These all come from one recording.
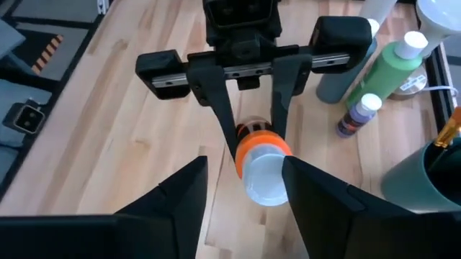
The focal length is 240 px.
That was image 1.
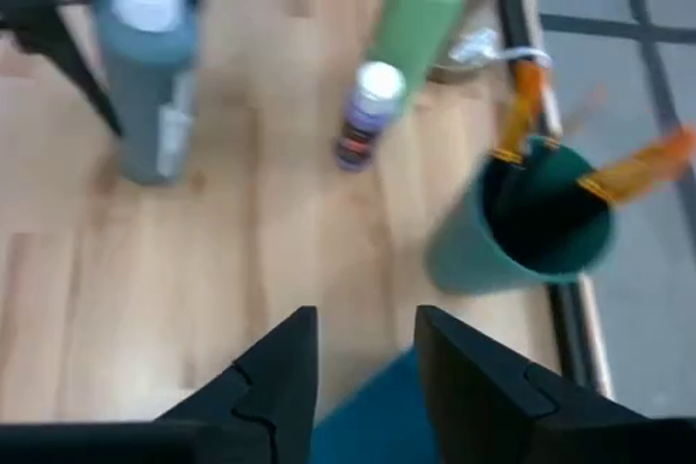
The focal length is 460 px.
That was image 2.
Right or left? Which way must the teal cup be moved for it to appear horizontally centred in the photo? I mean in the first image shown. left
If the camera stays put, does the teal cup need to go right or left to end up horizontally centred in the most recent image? left
